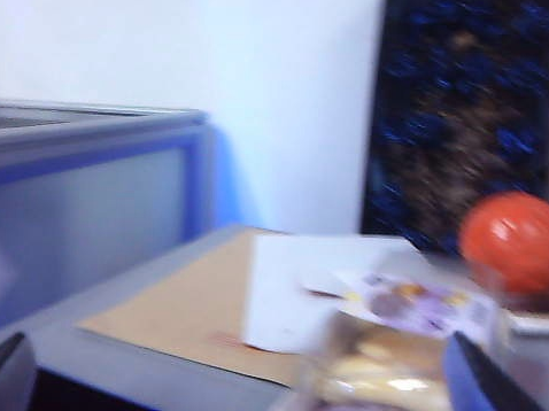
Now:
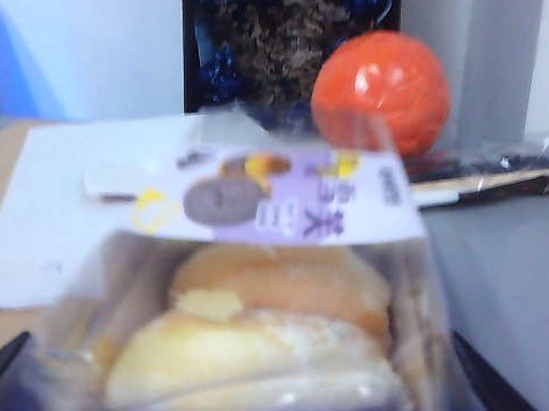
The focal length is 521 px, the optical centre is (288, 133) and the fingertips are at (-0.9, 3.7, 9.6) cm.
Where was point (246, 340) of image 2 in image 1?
[385, 368]
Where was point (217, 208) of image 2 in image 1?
[386, 309]
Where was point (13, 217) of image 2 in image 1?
[259, 297]
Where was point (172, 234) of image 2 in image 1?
[364, 318]
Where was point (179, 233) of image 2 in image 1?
[367, 318]
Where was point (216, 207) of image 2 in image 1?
[385, 308]
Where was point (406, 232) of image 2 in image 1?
[479, 340]
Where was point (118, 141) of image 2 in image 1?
[318, 254]
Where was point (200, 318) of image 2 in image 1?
[370, 358]
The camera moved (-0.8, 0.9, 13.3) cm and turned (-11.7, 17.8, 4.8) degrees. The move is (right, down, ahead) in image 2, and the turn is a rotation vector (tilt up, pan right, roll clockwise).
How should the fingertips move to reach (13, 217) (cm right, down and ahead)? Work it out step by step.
In image 1: (259, 297)
Lens distortion: small
Without the rotation = (259, 297) rotated by (11.7, -17.8, -4.8) degrees = (103, 200)
Shift in x = 103 - 13 = 90 px
Pixels from centre = 103 - 288 = -185 px
Depth = (focal length · move right - pixels from centre · move ahead) / shift = (521 · (-0.8) - (-185) · 13.3) / 90 = (-416.8 - (-2460.5)) / 90 = 2043.7 / 90 = 22.7 cm
Right of the camera = (x - centre x) · depth / focal length = (13 - 288) · 22.7 / 521 = -12.0 cm
Down from the camera = (y - centre y) · depth / focal length = (217 - 133) · 22.7 / 521 = 3.7 cm
From the fingertips = (right, down, depth) - fingertips = (-12.0, 3.7, 22.7) - (-0.9, 3.7, 9.6) = (-11.1, 0.0, 13.1) cm
Between the fingers? no
